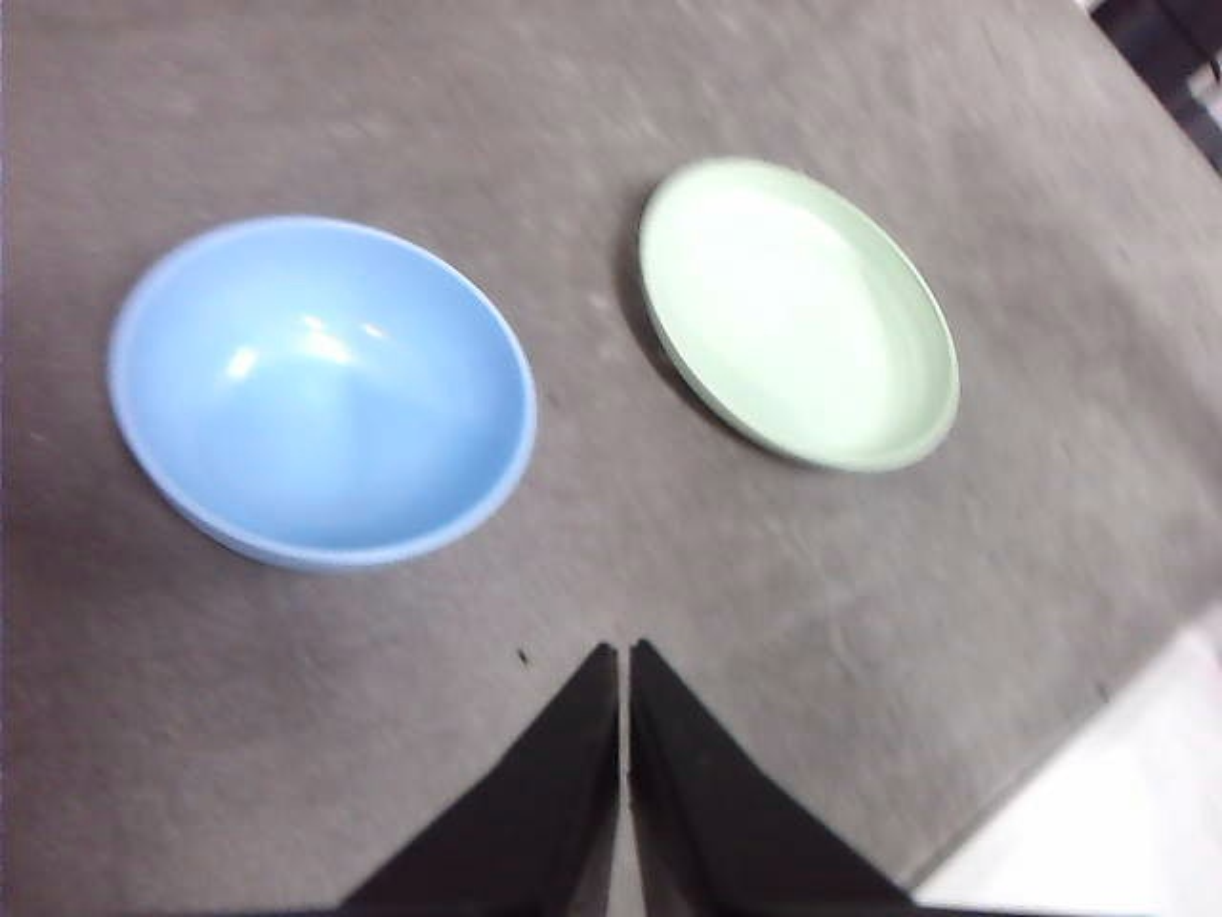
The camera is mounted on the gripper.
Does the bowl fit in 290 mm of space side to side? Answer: yes
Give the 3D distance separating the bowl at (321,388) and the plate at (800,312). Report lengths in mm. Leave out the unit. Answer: 277
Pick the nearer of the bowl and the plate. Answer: bowl
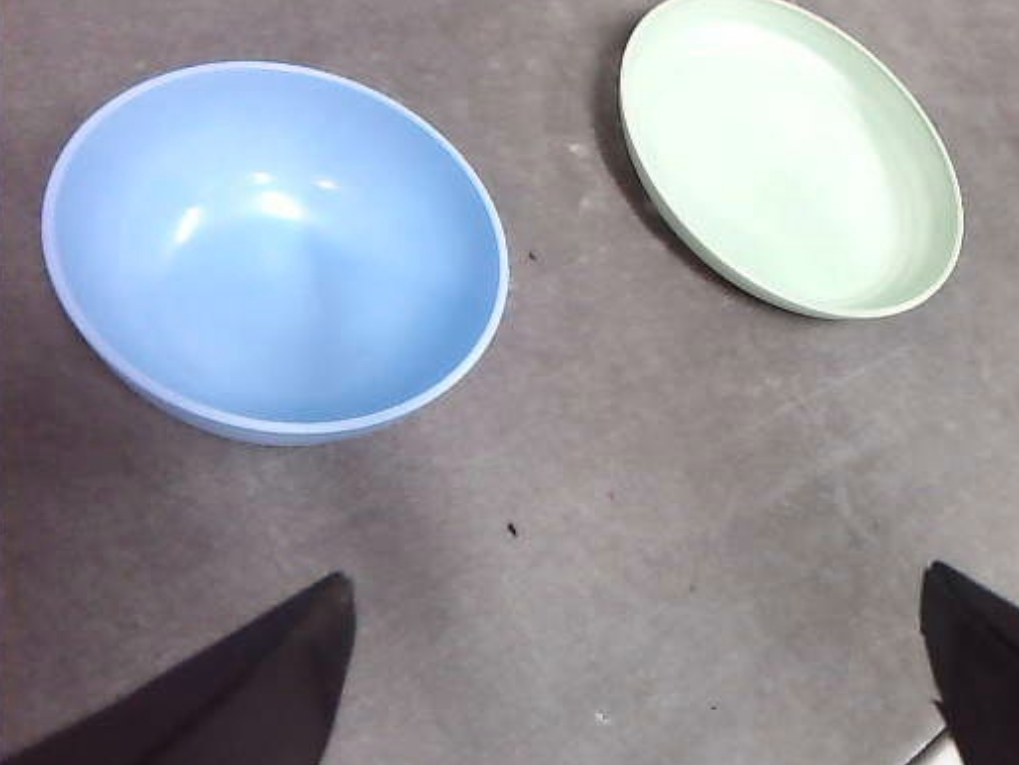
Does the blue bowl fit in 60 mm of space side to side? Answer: no
